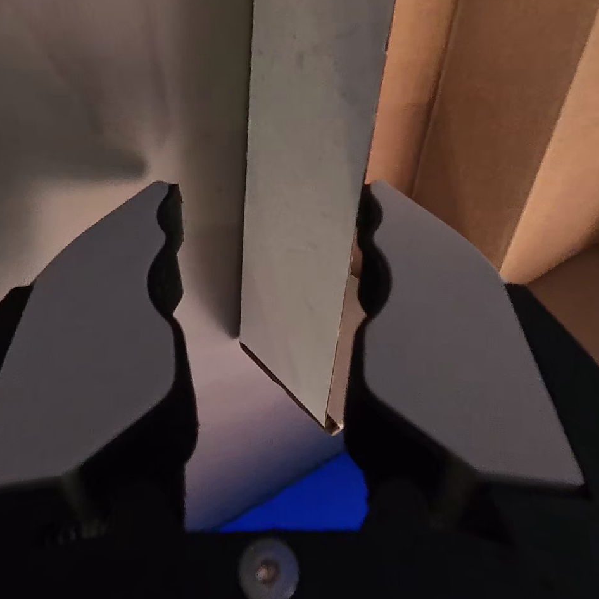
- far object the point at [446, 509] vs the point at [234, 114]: point at [234, 114]
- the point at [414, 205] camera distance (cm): 11.5
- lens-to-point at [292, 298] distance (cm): 16.8
